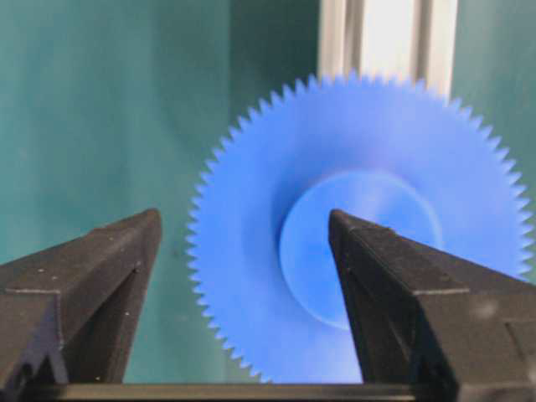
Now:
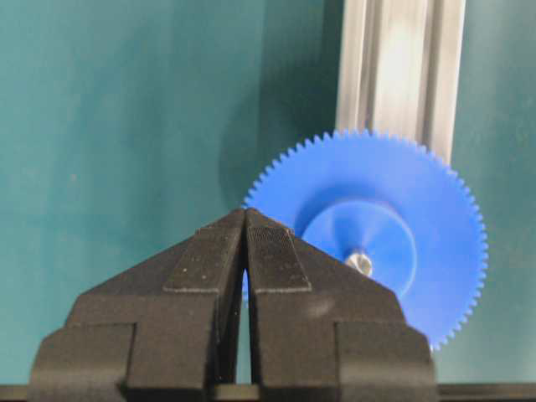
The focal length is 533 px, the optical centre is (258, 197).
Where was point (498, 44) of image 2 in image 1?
out of view
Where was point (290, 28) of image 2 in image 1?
out of view
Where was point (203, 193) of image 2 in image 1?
hidden
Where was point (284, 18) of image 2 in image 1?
out of view
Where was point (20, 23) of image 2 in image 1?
out of view
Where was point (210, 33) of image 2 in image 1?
out of view
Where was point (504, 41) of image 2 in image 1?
out of view
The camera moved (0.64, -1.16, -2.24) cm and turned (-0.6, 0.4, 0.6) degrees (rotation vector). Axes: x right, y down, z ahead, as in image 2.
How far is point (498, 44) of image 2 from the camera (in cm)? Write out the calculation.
In image 1: out of view, so can't triangulate
Estimated depth: about 24.3 cm
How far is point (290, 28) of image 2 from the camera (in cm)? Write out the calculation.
In image 1: out of view, so can't triangulate
Estimated depth: about 25.3 cm
